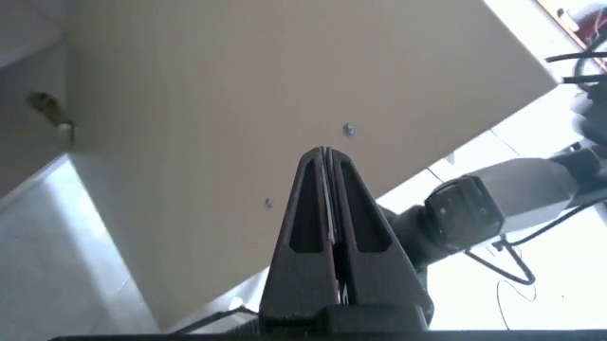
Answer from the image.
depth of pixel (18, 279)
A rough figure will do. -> 59 cm
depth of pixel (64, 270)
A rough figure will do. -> 63 cm
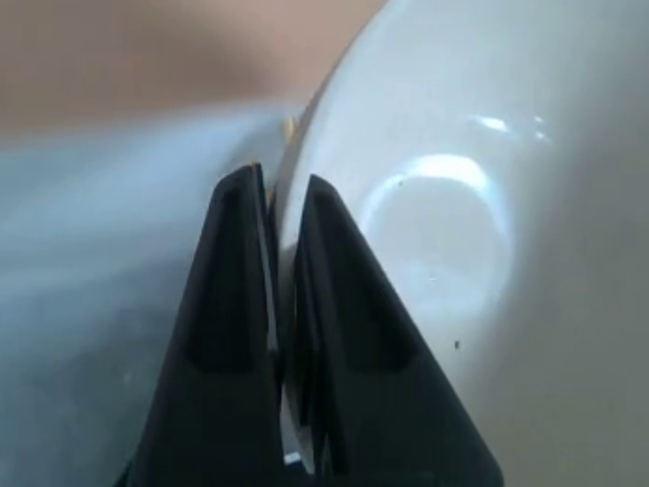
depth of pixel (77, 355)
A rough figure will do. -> 92 cm
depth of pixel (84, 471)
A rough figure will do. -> 91 cm
